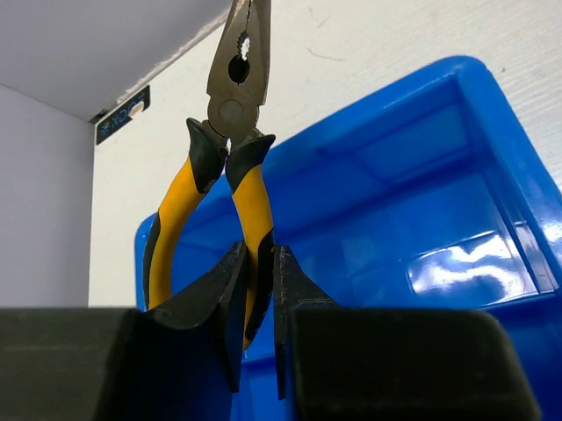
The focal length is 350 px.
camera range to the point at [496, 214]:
17.6 centimetres
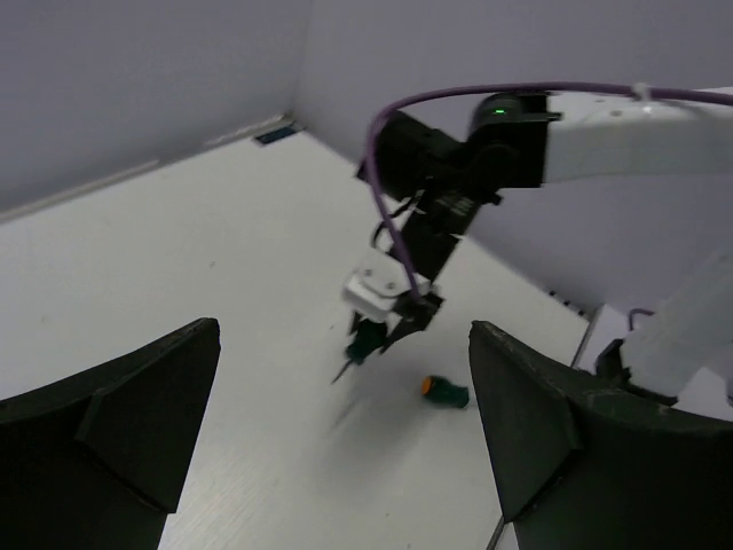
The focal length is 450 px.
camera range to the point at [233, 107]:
84.7 centimetres
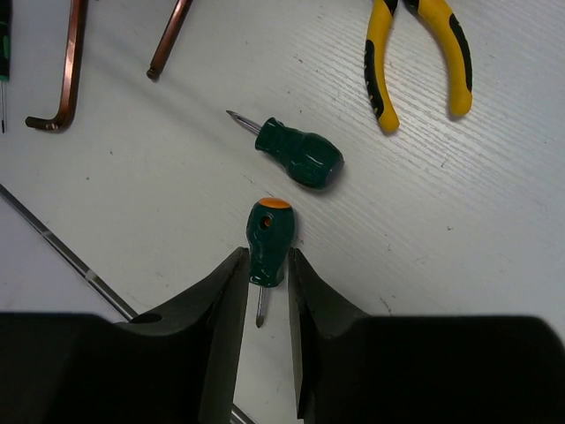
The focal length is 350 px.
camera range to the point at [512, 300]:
21.2 centimetres
